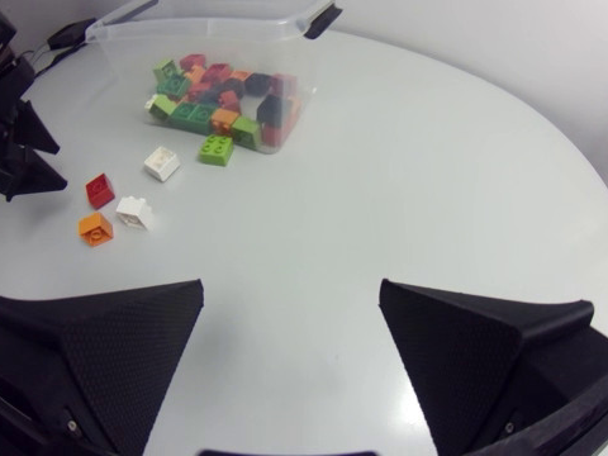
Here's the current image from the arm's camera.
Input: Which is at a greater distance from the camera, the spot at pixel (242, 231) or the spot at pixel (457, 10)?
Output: the spot at pixel (457, 10)
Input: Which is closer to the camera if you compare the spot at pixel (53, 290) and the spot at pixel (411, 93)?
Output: the spot at pixel (53, 290)
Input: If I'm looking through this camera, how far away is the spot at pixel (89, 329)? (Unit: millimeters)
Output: 43 millimeters
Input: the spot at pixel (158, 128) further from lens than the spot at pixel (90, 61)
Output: nope
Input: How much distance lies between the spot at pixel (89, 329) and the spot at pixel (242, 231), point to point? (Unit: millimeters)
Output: 249 millimeters
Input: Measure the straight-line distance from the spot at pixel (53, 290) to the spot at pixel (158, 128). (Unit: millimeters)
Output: 269 millimeters
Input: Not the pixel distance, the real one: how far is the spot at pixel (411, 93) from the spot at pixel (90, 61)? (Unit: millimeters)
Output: 781 millimeters
